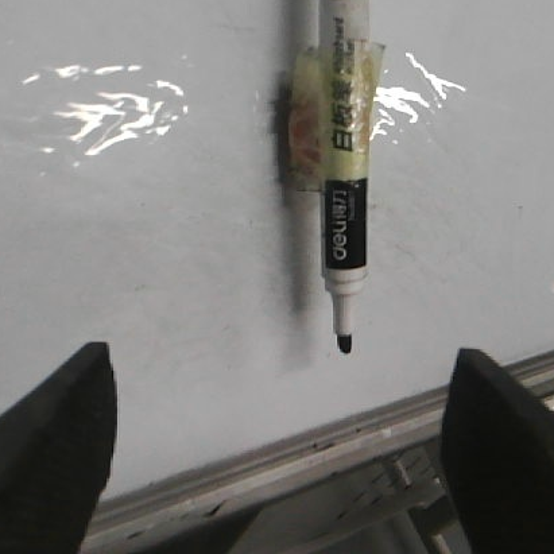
Prompt: what is distance of the whiteboard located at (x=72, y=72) to the camera
Report lengths in cm. No need to be exact.
Response: Roughly 17 cm.

Prompt: If the jaws kept going straight ahead, would they pass within 4 cm of the whiteboard? Reply YES or NO.
Response: NO.

